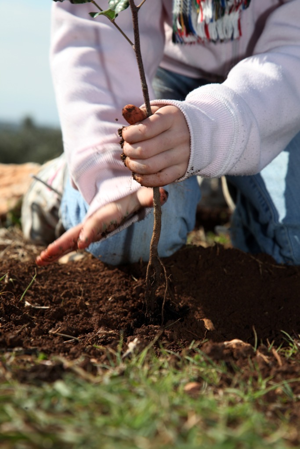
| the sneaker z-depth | 67.0 centimetres. |
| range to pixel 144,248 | 52.3 centimetres. |
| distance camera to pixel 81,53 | 52.0 centimetres. |
